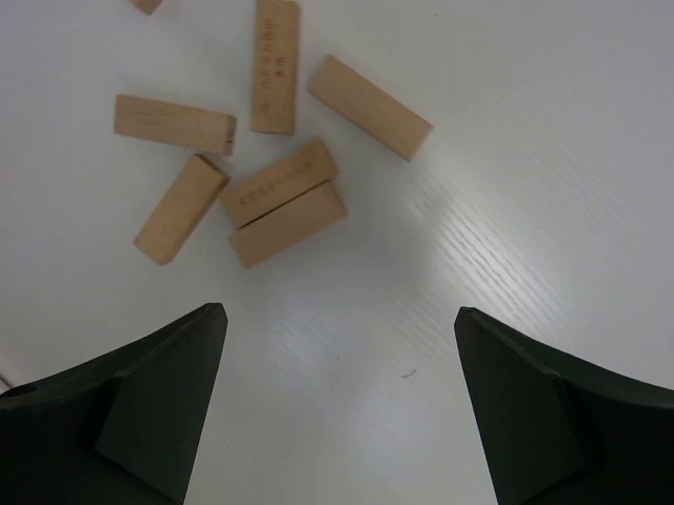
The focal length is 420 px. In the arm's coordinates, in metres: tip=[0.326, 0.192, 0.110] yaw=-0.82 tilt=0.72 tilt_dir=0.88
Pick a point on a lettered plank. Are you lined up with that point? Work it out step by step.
Lettered plank: pixel (298, 173)
Going straight down, the gripper lands at: (359, 263)
Error right in the picture ≈ -0.036 m
Error up in the picture ≈ 0.058 m
Picture right, in the arm's axes = (cos(yaw), sin(yaw)) = (cos(-0.82), sin(-0.82)) = (0.682, -0.731)
Picture up, in the arm's axes = (-sin(yaw), cos(yaw)) = (0.731, 0.682)
Move = error right × picture right + error up × picture up = -0.036 × (0.682, -0.731) + 0.058 × (0.731, 0.682) = (0.018, 0.066) m
Target = tip + move = (0.326, 0.192) + (0.018, 0.066) = (0.344, 0.258) m
Length of the move = √(0.018² + 0.066²) = 0.068 m
Lined up (within 0.02 m)? 0.068 ≥ 0.02, so no
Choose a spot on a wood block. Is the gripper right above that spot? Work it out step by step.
Wood block: pixel (338, 84)
Going straight down, the gripper lands at: (359, 263)
Error right in the picture ≈ -0.012 m
Error up in the picture ≈ 0.109 m
Picture right, in the arm's axes = (cos(yaw), sin(yaw)) = (cos(-0.82), sin(-0.82)) = (0.682, -0.731)
Picture up, in the arm's axes = (-sin(yaw), cos(yaw)) = (0.731, 0.682)
Move = error right × picture right + error up × picture up = -0.012 × (0.682, -0.731) + 0.109 × (0.731, 0.682) = (0.071, 0.083) m
Target = tip + move = (0.326, 0.192) + (0.071, 0.083) = (0.397, 0.275) m
Length of the move = √(0.071² + 0.083²) = 0.109 m
Lined up (within 0.02 m)? 0.109 ≥ 0.02, so no
